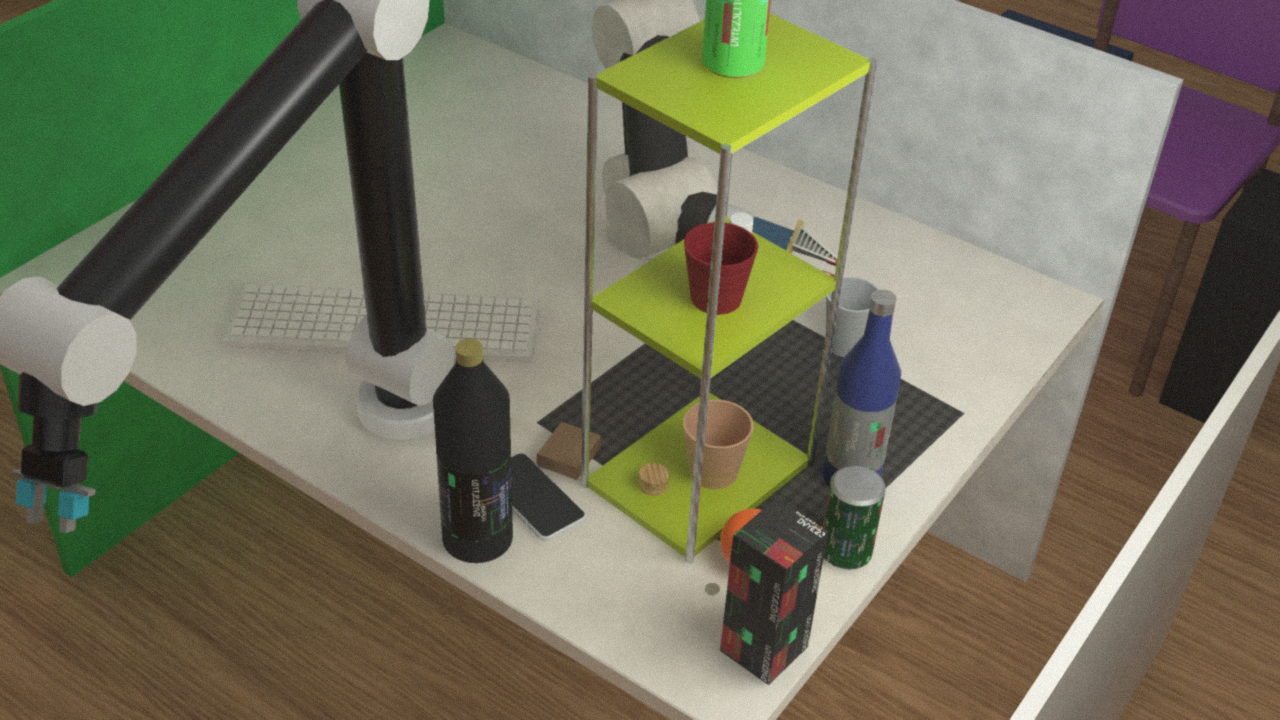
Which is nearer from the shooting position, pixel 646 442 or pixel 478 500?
pixel 478 500

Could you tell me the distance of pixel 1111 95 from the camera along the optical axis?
7.052 ft

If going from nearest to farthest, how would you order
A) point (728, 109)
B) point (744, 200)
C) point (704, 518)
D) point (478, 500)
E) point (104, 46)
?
point (728, 109) < point (478, 500) < point (704, 518) < point (104, 46) < point (744, 200)

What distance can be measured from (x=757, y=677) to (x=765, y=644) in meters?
0.064

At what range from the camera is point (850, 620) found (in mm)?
1866

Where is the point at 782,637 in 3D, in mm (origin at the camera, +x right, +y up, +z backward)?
(159, -310, -1732)

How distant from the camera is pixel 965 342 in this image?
2.247 meters

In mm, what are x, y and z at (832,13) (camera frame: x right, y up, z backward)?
(293, 527, -2356)

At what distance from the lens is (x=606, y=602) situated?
1.856 meters

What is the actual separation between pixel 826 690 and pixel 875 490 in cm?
81.3

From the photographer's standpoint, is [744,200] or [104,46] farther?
[744,200]

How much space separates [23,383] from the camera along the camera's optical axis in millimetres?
1505

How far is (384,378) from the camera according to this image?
1996 mm

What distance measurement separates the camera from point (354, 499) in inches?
77.46

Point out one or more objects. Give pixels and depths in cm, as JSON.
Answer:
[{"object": "cup", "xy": [850, 313], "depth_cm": 214.5}]

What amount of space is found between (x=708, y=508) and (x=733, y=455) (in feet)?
0.257

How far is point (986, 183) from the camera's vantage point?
7.715 feet

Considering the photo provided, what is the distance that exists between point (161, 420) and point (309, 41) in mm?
1260
